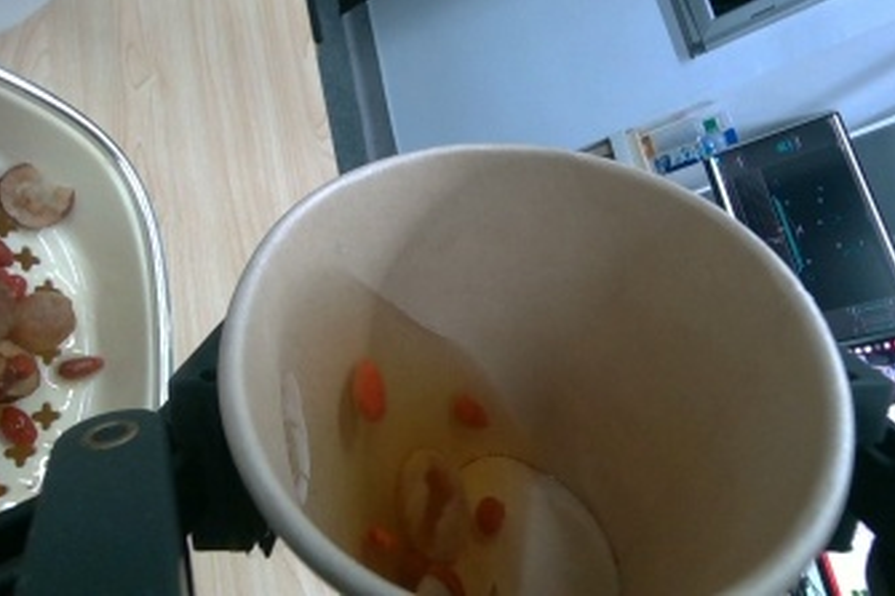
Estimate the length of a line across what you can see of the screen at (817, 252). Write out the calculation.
Physical size ≈ 58.9 cm
Edges: (769, 134), (852, 337)
Size in the image = √((852 − 769)² + (337 − 134)²) = 219 px
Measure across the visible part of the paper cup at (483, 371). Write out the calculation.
Physical size ≈ 7.4 cm
Edges: (220, 371), (842, 371)
Size in the image = 842 − 220 = 622 px
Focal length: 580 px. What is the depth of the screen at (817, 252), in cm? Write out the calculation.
Depth = focal length × physical size ÷ size in the image = 580 × 58.9 ÷ 219 = 156.0 cm
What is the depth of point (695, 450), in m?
0.091
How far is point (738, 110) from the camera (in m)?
1.423
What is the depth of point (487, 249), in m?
0.108
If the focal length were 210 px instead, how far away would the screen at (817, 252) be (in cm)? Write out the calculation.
Depth = focal length × physical size ÷ size in the image = 210 × 58.9 ÷ 219 = 56.5 cm
